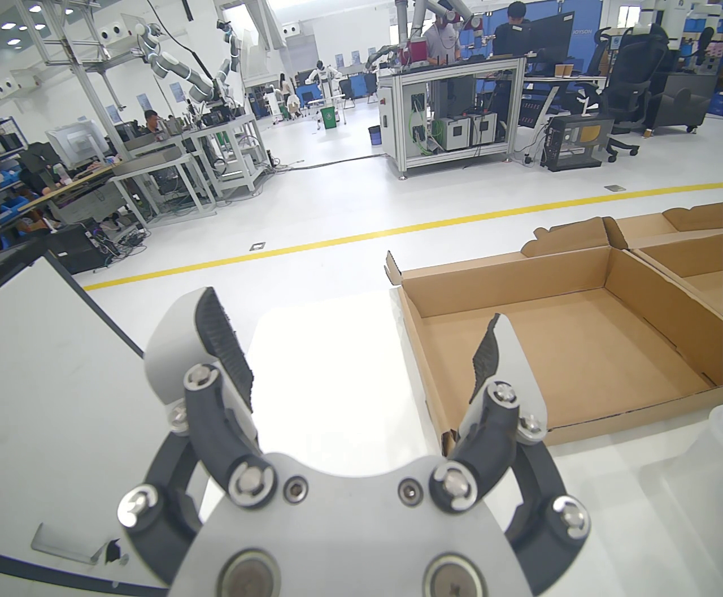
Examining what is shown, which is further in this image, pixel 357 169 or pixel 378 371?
pixel 357 169

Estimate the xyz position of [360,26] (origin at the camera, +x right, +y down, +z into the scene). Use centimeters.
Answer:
(14.6, -558.5, 513.4)

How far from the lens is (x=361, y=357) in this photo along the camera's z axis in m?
0.379

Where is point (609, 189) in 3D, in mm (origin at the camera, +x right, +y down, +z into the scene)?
(2065, -910, 2032)

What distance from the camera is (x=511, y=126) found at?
2653 millimetres

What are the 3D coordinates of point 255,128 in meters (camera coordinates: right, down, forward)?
(-1.367, -2.442, 3.687)

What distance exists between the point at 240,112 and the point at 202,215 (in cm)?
158.0

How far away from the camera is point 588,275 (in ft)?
1.267

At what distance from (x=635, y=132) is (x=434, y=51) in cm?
272.8

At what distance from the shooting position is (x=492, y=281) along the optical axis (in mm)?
393

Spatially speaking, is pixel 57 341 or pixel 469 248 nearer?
pixel 57 341

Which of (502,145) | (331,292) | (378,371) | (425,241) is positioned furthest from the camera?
(502,145)

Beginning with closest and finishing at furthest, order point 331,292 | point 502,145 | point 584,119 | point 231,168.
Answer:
point 331,292
point 584,119
point 502,145
point 231,168

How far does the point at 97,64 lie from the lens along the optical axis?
2796mm

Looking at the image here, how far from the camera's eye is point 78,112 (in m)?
4.093

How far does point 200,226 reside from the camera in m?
2.846

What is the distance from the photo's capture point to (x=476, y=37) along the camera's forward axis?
2796mm

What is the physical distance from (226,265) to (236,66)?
3180mm

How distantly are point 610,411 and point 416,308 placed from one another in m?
0.242

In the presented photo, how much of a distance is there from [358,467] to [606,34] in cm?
424.0

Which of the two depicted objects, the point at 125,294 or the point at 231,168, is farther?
the point at 231,168

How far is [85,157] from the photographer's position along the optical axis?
9.138 feet

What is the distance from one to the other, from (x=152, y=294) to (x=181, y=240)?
0.939 metres
